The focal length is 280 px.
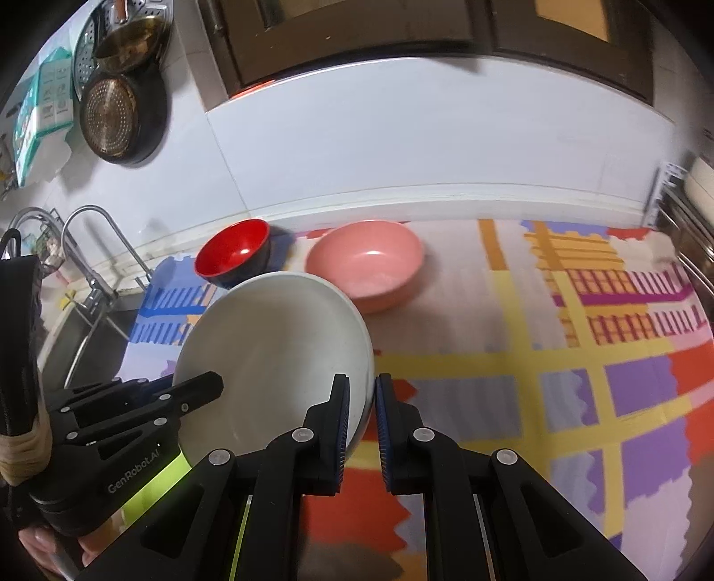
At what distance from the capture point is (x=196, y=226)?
1.402ft

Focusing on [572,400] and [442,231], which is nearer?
[572,400]

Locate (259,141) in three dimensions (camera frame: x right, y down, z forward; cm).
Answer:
(-13.9, -22.8, 30.9)

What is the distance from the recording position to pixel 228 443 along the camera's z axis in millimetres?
137

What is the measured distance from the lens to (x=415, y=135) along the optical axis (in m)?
0.293

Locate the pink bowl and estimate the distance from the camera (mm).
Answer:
[370,264], 323 mm

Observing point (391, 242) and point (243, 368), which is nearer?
point (243, 368)

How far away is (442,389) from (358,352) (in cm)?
12.5

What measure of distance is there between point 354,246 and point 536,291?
22.5cm

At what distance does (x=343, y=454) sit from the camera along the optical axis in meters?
0.079

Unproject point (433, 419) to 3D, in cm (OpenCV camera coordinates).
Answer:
(6.0, 9.4, 21.3)

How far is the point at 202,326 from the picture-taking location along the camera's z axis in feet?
0.514

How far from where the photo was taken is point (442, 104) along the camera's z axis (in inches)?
10.01

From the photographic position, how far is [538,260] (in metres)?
0.299

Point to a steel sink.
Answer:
[85, 330]

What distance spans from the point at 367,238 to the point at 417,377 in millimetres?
173

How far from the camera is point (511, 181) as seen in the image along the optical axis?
319mm

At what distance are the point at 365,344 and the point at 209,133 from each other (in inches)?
15.13

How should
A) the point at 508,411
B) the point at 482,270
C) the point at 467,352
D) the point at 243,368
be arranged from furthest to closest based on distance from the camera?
the point at 482,270
the point at 467,352
the point at 508,411
the point at 243,368
